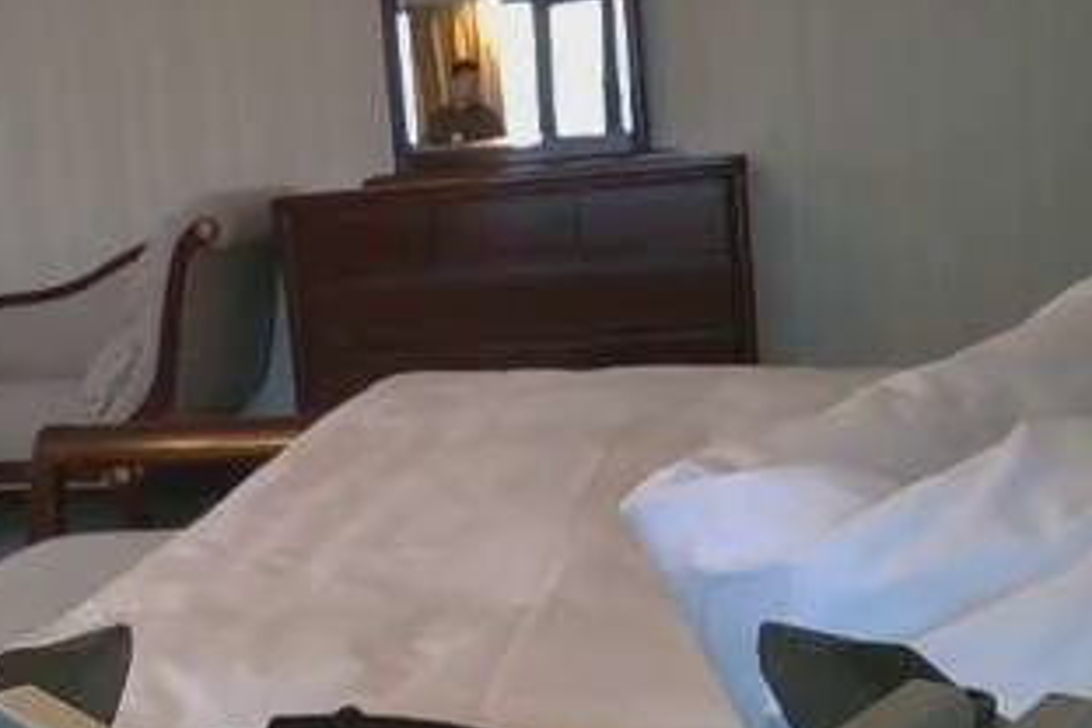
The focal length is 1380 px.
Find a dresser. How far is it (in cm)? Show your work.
Location: (589, 264)
Edges: (292, 303), (748, 248)
Apparent span = sqrt((748 - 292)**2 + (303 - 248)**2) = 459 px
True span ~ 107.8 cm
Distance from the camera = focal length * true span / apparent span = 1380 * 107.8 / 459 = 324.1 cm
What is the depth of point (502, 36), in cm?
357.0
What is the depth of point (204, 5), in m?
3.748
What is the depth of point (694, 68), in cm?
347.7
